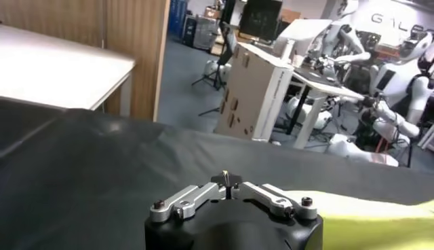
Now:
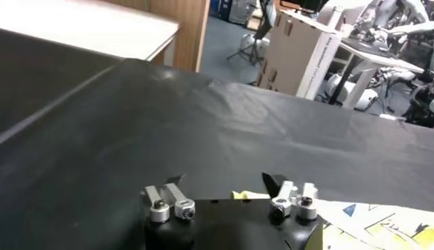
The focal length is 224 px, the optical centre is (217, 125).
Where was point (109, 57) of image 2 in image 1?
[49, 109]
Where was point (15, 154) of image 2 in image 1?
out of view
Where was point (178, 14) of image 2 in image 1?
[134, 49]
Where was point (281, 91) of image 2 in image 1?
[241, 122]
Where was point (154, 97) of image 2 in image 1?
[96, 155]
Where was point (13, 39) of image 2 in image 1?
out of view
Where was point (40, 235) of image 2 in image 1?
out of view
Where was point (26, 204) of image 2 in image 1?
out of view
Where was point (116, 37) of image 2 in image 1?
[62, 82]
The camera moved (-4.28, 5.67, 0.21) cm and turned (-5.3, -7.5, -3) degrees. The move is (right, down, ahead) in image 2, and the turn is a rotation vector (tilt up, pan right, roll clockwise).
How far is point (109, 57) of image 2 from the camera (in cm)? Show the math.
Same point in image 1: (49, 109)
Lens distortion: small
Corrected for the turn = (49, 109) rotated by (5.3, 7.5, 3) degrees = (91, 83)
Disparity in y = 83 - 57 = 26 px
Pixels from centre = 83 - 125 = -42 px
Depth = (focal length * move down - pixels from centre * move ahead) / disparity = (224 * 5.67 - (-42) * 0.21) / 26 = (1270.08 - (-8.82)) / 26 = 1278.9 / 26 = 49.2 cm
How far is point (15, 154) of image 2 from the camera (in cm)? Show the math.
Same point in image 1: out of view, so can't triangulate
Depth ≈ 23.7 cm
